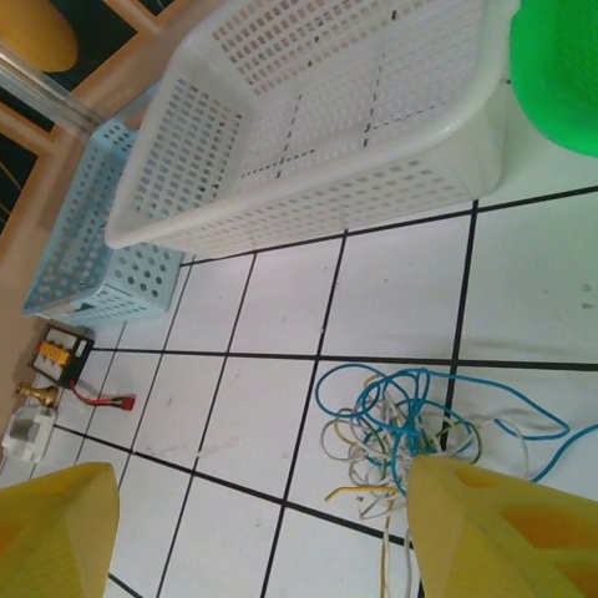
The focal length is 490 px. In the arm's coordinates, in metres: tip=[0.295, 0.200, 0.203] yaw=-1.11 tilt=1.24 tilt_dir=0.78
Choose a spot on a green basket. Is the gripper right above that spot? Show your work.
Green basket: at (579, 50)
Going straight down, the gripper lands at: (570, 586)
Gap right in the picture ≈ 0.101 m
Gap up in the picture ≈ 0.199 m
Picture right, in the arm's axes = (cos(yaw), sin(yaw)) = (cos(-1.11), sin(-1.11)) = (0.445, -0.896)
Picture up, in the arm's axes = (-sin(yaw), cos(yaw)) = (0.896, 0.445)
Move = gap right × picture right + gap up × picture up = 0.101 × (0.445, -0.896) + 0.199 × (0.896, 0.445) = (0.223, -0.002) m
New position = tip + move = (0.295, 0.200) + (0.223, -0.002) = (0.518, 0.198) m
Distance to move = √(0.223² + (-0.002)²) = 0.223 m
Lined up (within 0.02 m)? 0.223 ≥ 0.02, so no
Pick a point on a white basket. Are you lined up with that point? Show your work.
White basket: at (305, 118)
Going straight down, the gripper lands at: (570, 586)
Gap right in the picture ≈ -0.081 m
Gap up in the picture ≈ 0.404 m
Picture right, in the arm's axes = (cos(yaw), sin(yaw)) = (cos(-1.11), sin(-1.11)) = (0.445, -0.896)
Picture up, in the arm's axes = (-sin(yaw), cos(yaw)) = (0.896, 0.445)
Move = gap right × picture right + gap up × picture up = -0.081 × (0.445, -0.896) + 0.404 × (0.896, 0.445) = (0.326, 0.252) m
New position = tip + move = (0.295, 0.200) + (0.326, 0.252) = (0.621, 0.452) m
Distance to move = √(0.326² + 0.252²) = 0.412 m
Lined up (within 0.02 m)? 0.412 ≥ 0.02, so no
